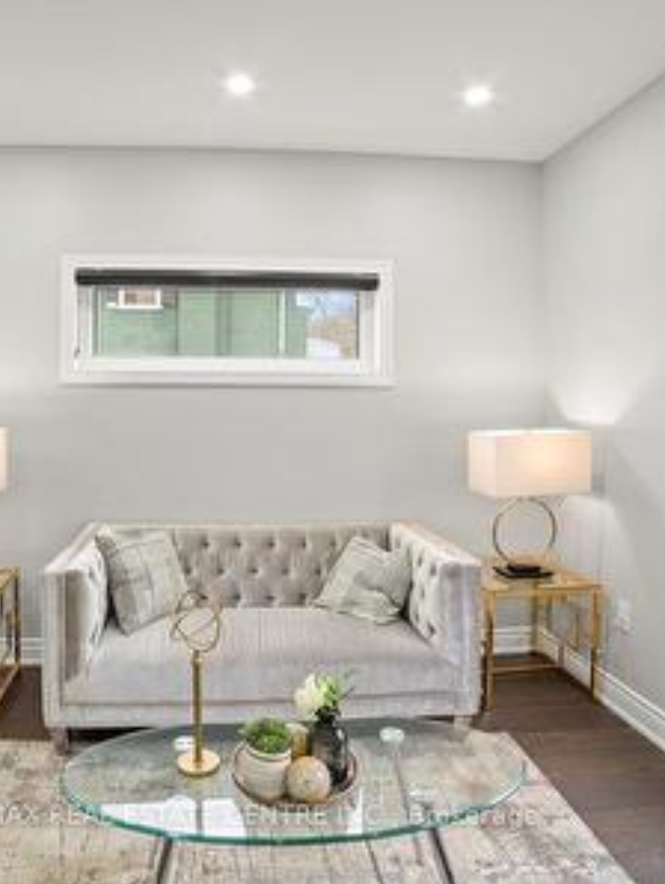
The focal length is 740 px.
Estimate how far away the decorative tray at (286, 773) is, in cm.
190.9
